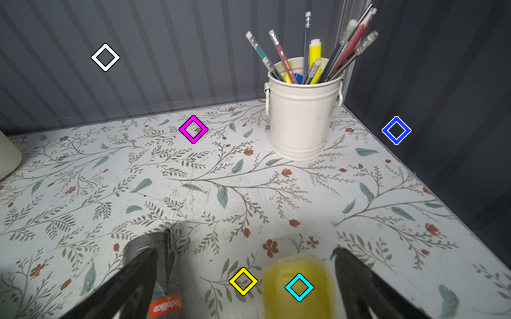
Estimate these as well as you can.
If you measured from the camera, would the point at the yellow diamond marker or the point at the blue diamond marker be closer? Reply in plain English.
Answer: The nearer one is the point at the yellow diamond marker.
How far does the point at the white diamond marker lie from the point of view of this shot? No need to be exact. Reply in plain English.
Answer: Looks like 37 centimeters.
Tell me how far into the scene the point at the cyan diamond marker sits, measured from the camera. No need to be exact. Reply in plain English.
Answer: I'd estimate 13 centimeters.
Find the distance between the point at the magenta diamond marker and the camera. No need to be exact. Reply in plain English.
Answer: I'd estimate 37 centimeters.
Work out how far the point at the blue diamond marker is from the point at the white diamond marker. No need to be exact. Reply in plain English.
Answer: ~59 centimeters
